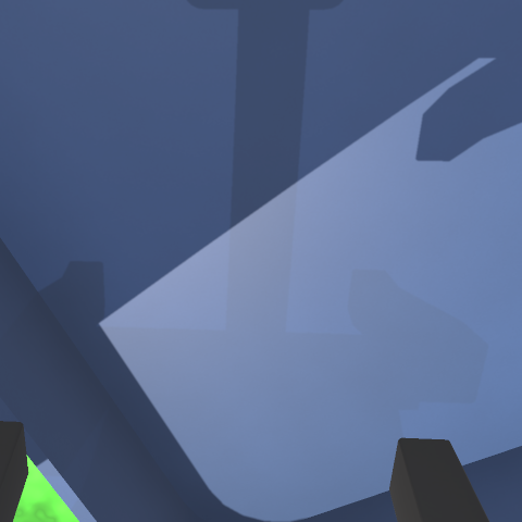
Operator: Is the surface at column 46, row 168 higher or lower than the gripper's aim point in the wrist camera, and by what distance in centimetres? Tell me briefly.
Robot: Go 2 cm up.
Operator: The bin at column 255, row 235 on the left side of the tool?
Robot: no
Operator: With 5 cm more along my pointing direction, would I still be short of the bin?
Robot: yes
Operator: teleop check: sideways distance from claw to the surface at column 46, row 168 in centimetres? Tell me briefly.
Robot: That's 5 cm to the left.
Operator: Would the gripper still be short of the surface at column 46, row 168 after advancing 20 cm in the direction it points?
Robot: no
